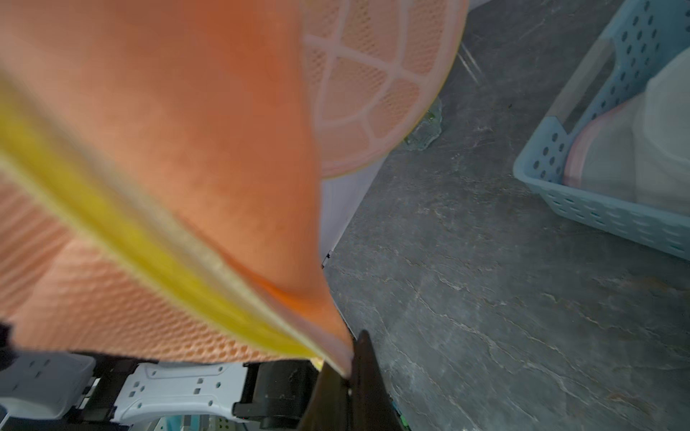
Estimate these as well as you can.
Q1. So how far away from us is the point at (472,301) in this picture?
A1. Approx. 29.1 cm.

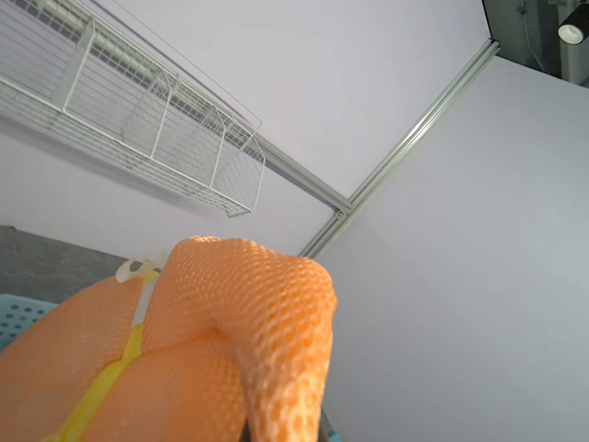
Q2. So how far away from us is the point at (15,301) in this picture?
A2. Approx. 39.7 cm.

